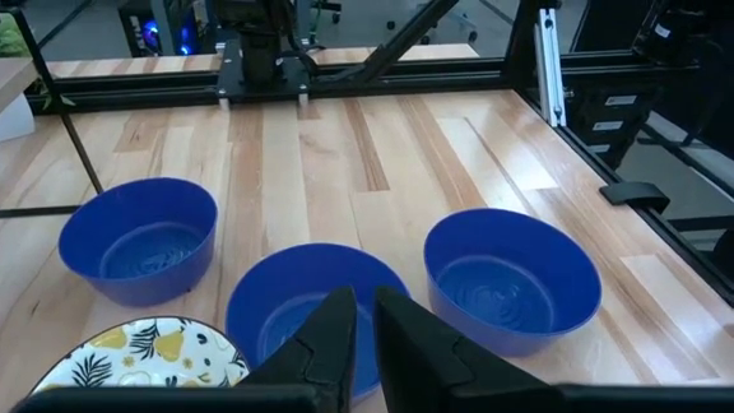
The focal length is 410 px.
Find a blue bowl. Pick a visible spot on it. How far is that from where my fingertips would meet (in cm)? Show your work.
Where the fingertips would meet: at (367, 305), depth ≈ 11.0 cm
Blue bowl: at (138, 236), depth ≈ 39.1 cm
Forward = object depth - fingertip depth = 39.1 - 11.0 = 28.1 cm
Right of the fingertips ≈ -19.1 cm
Down from the fingertips ≈ -1.6 cm
Distance = √(forward² + right² + down²) = √(28.1² + (-19.1)² + (-1.6)²) = 34.0 cm
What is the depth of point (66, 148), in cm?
51.4
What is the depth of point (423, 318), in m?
0.084
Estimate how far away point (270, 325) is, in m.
0.314
